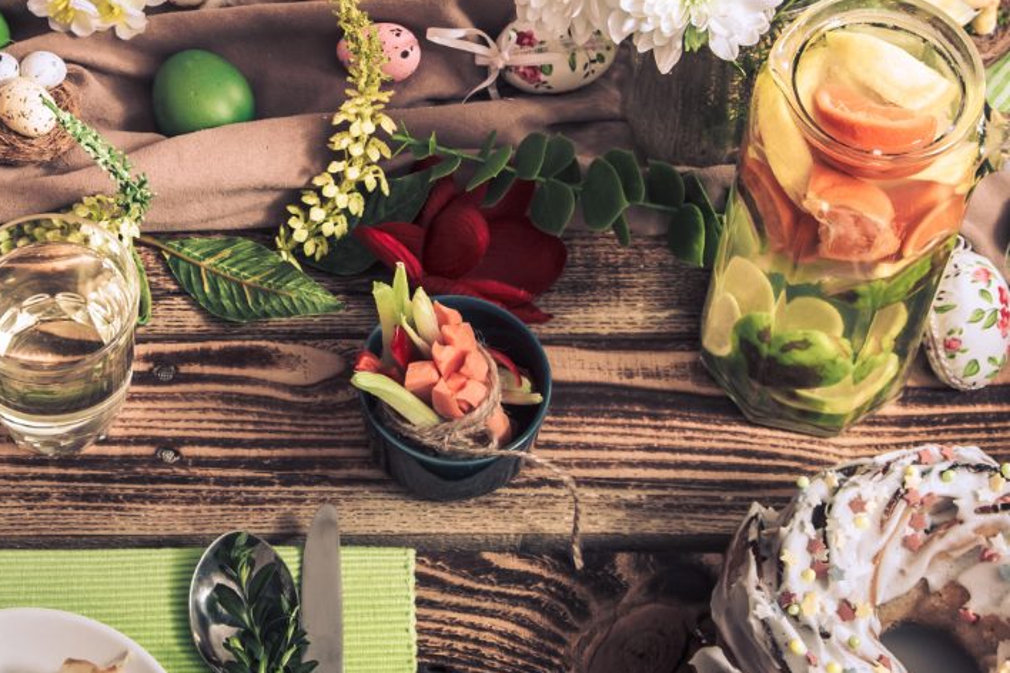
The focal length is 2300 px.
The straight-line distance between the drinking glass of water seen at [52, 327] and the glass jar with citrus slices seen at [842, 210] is 13.2 inches.
